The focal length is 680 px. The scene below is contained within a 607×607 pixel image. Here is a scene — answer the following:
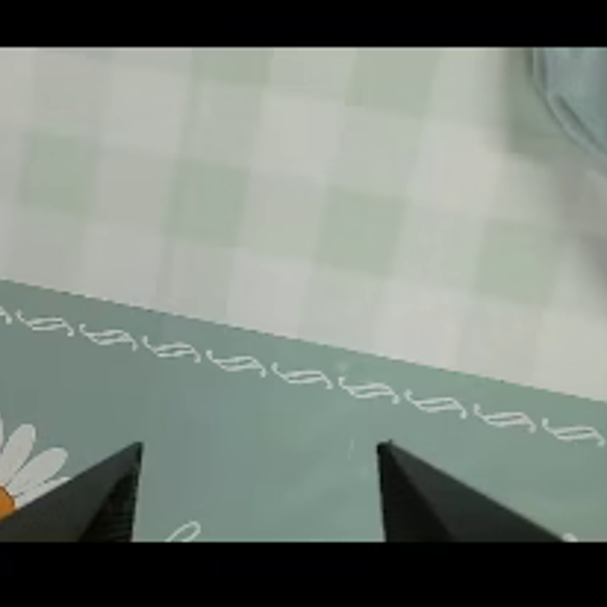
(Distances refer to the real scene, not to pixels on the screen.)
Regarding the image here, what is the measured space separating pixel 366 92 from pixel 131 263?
0.149 m

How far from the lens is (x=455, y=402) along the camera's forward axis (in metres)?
0.363

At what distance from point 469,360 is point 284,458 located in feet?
0.369

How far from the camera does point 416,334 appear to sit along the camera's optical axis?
0.359 m

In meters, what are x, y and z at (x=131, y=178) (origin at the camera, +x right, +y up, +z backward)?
(-0.090, 0.065, -0.349)

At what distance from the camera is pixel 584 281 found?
13.85 inches

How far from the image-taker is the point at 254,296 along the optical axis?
0.358 metres

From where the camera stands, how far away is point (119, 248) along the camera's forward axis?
1.162 feet

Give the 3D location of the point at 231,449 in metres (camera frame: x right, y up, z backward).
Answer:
(-0.040, -0.081, -0.371)

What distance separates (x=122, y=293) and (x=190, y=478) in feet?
0.363

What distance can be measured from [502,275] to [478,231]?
26 mm

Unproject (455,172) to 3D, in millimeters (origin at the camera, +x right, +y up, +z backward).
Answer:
(75, 65, -346)

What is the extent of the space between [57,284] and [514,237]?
239 mm

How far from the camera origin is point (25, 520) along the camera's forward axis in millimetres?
134

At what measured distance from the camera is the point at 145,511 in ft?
1.235

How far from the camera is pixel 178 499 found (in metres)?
0.375

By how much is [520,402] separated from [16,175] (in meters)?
0.290

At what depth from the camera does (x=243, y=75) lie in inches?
13.44
